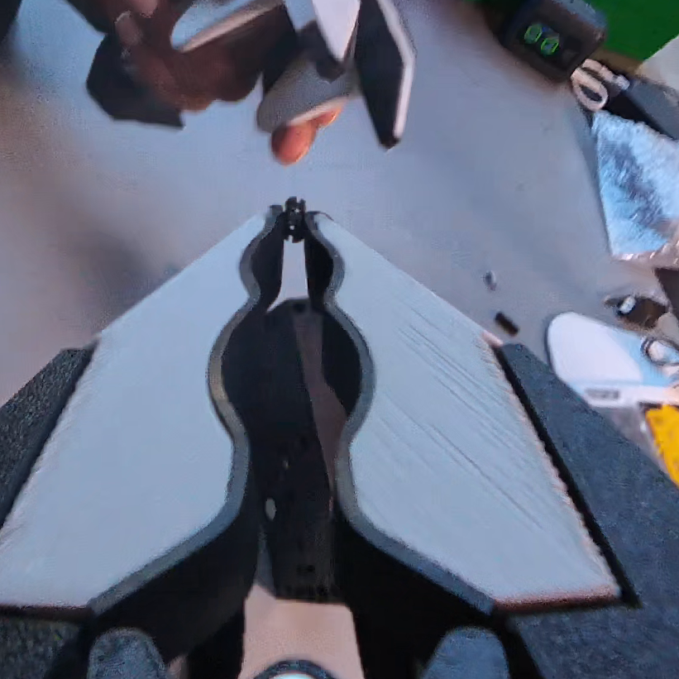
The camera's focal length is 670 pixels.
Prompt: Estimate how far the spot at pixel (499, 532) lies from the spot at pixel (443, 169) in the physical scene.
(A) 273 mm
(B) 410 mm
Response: B

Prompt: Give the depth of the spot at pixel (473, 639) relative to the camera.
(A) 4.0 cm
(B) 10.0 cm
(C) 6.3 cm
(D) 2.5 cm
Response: C

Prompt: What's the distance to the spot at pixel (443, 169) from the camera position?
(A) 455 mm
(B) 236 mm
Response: A

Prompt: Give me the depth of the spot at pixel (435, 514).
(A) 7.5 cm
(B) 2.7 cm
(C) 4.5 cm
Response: A

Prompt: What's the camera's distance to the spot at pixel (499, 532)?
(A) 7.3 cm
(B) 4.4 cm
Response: A

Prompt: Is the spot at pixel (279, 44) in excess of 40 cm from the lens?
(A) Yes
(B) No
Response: B

